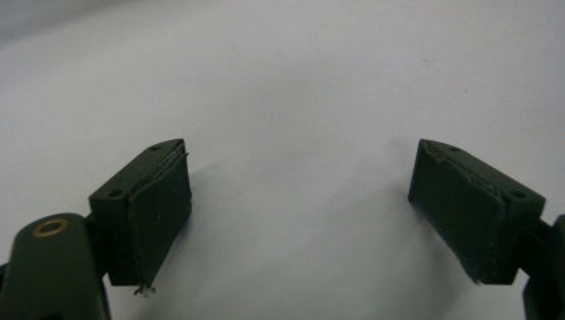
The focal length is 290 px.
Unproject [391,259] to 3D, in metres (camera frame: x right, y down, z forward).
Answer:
(0.036, 0.033, 0.097)

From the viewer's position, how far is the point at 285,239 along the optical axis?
99mm

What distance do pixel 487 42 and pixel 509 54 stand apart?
0.038ft

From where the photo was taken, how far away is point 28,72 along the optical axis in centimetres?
12.9

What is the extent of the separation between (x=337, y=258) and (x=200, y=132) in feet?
0.23

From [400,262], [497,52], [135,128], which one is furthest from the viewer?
[497,52]

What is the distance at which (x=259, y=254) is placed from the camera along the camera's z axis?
9.7cm

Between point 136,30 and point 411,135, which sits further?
point 136,30

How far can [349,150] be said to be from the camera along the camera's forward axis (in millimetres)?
114

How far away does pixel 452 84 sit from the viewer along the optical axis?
0.426ft

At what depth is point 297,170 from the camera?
0.361 feet

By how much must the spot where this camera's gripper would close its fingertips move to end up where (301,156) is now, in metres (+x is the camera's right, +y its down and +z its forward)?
(-0.002, -0.003, 0.001)

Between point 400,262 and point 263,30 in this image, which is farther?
point 263,30

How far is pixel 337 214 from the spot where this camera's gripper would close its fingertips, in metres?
0.02

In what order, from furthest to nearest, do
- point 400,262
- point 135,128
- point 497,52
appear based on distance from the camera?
point 497,52
point 135,128
point 400,262

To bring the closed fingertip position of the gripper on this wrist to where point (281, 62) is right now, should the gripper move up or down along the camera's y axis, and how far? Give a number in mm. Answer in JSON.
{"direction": "up", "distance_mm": 47}

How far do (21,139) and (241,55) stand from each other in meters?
0.10

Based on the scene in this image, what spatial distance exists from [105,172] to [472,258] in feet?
0.40

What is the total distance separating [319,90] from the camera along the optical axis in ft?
0.42

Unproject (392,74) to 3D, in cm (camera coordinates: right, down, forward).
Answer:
(5.0, -3.9, 13.2)

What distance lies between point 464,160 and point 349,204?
41mm

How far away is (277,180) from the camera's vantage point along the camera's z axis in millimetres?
108

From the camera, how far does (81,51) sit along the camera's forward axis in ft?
0.44

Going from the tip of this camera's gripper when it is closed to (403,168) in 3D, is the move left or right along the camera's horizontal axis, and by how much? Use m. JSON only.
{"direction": "right", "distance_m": 0.036}

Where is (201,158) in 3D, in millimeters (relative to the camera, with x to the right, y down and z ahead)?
(-31, -1, 112)

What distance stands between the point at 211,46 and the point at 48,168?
0.277 feet
